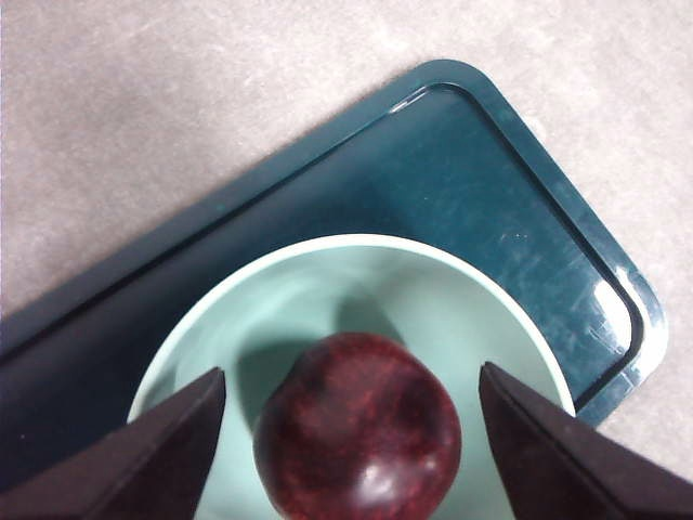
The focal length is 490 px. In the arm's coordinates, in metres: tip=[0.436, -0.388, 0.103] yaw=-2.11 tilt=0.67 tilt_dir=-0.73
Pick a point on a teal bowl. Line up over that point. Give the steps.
Teal bowl: at (460, 314)
Where the gripper would land: (353, 381)
Offset right in the picture ≈ 0.038 m
Offset up in the picture ≈ 0.023 m
Picture right, in the arm's axes = (cos(yaw), sin(yaw)) = (cos(-2.11), sin(-2.11)) = (-0.513, -0.858)
Picture up, in the arm's axes = (-sin(yaw), cos(yaw)) = (0.858, -0.513)
Move = offset right * picture right + offset up * picture up = 0.038 * (-0.513, -0.858) + 0.023 * (0.858, -0.513) = (0.000, -0.044) m
Target = tip + move = (0.436, -0.388) + (0.000, -0.044) = (0.436, -0.432) m
Length of the move = sqrt(0.000^2 + (-0.044)^2) = 0.044 m
Lined up before moving (within 0.02 m)? 0.044 >= 0.02, so no
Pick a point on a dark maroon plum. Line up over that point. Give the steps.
Dark maroon plum: at (357, 428)
Where the gripper would land: (353, 381)
Offset right in the picture ≈ 0.000 m
Offset up in the picture ≈ -0.012 m
Picture right, in the arm's axes = (cos(yaw), sin(yaw)) = (cos(-2.11), sin(-2.11)) = (-0.513, -0.858)
Picture up, in the arm's axes = (-sin(yaw), cos(yaw)) = (0.858, -0.513)
Move = offset right * picture right + offset up * picture up = 0.000 * (-0.513, -0.858) + (-0.012) * (0.858, -0.513) = (-0.010, 0.006) m
Target = tip + move = (0.436, -0.388) + (-0.010, 0.006) = (0.426, -0.382) m
Length of the move = sqrt((-0.010)^2 + 0.006^2) = 0.012 m
Lined up before moving (within 0.02 m)? 0.012 < 0.02, so yes
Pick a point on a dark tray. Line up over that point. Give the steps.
Dark tray: at (487, 195)
Where the gripper would land: (353, 381)
Offset right in the picture ≈ 0.066 m
Offset up in the picture ≈ 0.082 m
Picture right, in the arm's axes = (cos(yaw), sin(yaw)) = (cos(-2.11), sin(-2.11)) = (-0.513, -0.858)
Picture up, in the arm's axes = (-sin(yaw), cos(yaw)) = (0.858, -0.513)
Move = offset right * picture right + offset up * picture up = 0.066 * (-0.513, -0.858) + 0.082 * (0.858, -0.513) = (0.036, -0.099) m
Target = tip + move = (0.436, -0.388) + (0.036, -0.099) = (0.472, -0.487) m
Length of the move = sqrt(0.036^2 + (-0.099)^2) = 0.105 m
Lined up before moving (within 0.02 m)? 0.105 >= 0.02, so no
